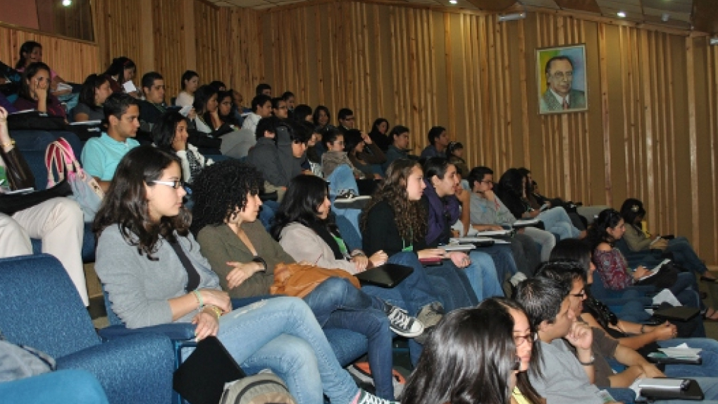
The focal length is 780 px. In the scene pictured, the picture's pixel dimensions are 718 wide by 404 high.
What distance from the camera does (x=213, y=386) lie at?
2245mm

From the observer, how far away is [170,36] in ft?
30.9

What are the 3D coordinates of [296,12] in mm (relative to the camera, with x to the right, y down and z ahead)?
(-885, -2670, 11077)

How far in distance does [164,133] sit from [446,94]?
20.4 feet

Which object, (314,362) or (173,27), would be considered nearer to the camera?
(314,362)

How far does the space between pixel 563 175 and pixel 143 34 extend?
547cm

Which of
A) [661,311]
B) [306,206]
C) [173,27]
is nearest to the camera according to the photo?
[306,206]

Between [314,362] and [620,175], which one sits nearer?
[314,362]

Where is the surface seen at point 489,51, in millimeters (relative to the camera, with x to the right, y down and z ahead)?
(1712, -1972, 10361)

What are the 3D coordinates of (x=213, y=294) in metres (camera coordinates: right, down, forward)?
(-0.53, 0.33, 2.82)

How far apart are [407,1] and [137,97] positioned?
4.82 metres

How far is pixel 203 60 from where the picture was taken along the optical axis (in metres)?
10.0

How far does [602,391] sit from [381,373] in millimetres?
884

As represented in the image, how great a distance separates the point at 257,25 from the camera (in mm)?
11214

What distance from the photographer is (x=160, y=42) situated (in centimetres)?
915

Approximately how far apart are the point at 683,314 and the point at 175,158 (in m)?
3.45

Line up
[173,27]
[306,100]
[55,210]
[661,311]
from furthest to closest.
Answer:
[306,100] > [173,27] > [661,311] > [55,210]

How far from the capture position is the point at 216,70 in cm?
1038

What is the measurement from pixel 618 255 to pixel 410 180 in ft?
7.59

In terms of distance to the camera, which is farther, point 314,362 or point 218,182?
point 218,182

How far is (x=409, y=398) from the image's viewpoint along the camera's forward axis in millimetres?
1975

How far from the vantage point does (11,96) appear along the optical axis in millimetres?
5319

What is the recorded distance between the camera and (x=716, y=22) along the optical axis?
27.7 feet
